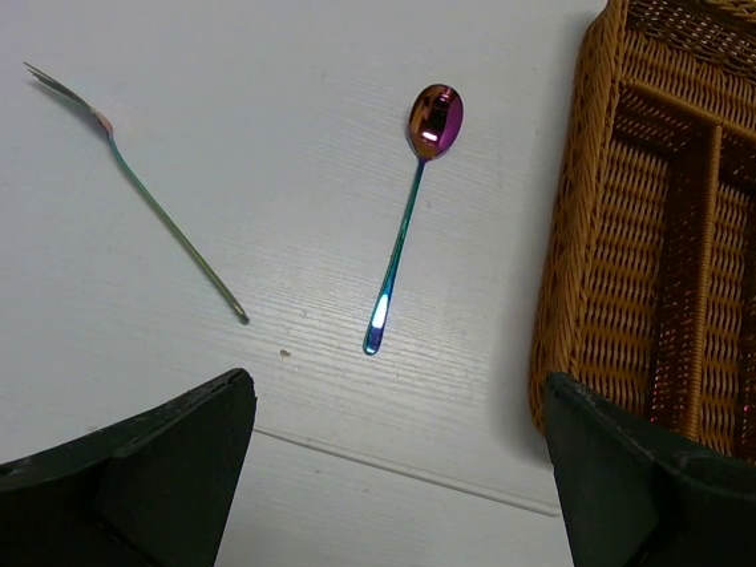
How far in front of the end effector tip, along its axis, is the tray at <695, 291>, in cm?
17.6 centimeters

How far in front of the end effector tip, along its axis, is the iridescent purple spoon at <439, 106>, in cm?
29.0 centimeters

Would you need to slide right to line up with the iridescent purple spoon at <439, 106>?
Yes

How far do I need to slide sideways to line up with the tray at <695, 291>, in cm?
Right by 20.7 centimeters

